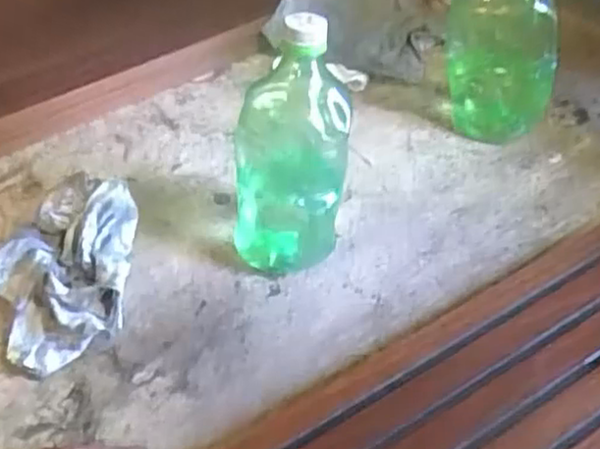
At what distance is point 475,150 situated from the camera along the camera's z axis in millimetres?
709

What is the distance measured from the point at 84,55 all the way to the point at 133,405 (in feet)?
1.542

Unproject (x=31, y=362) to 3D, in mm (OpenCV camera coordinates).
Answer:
(-198, 102, 534)

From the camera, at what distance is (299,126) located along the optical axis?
0.533m

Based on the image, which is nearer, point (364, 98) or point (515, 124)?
point (515, 124)

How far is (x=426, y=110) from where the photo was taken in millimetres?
762

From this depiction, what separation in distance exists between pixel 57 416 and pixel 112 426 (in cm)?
4.3

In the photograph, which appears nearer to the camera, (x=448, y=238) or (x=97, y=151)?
(x=448, y=238)

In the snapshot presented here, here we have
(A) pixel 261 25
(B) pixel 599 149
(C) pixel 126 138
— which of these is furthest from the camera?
(A) pixel 261 25

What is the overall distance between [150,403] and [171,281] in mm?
117

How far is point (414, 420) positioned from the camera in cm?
48.6

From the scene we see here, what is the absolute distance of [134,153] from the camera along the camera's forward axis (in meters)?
0.756

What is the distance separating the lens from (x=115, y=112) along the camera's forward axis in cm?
80.5

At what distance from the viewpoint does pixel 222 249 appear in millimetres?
630

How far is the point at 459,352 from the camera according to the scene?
0.520m

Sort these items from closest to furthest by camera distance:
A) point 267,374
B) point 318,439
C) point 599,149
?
point 318,439, point 267,374, point 599,149

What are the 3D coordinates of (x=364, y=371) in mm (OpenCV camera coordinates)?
(46, 105, 523)

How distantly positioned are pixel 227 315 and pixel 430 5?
1.713 ft

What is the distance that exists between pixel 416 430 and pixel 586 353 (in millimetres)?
138

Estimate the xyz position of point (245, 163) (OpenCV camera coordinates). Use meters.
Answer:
(-0.044, -0.049, 0.587)

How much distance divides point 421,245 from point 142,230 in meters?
0.248

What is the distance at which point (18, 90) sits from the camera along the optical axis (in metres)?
0.768

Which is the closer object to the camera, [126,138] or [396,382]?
[396,382]
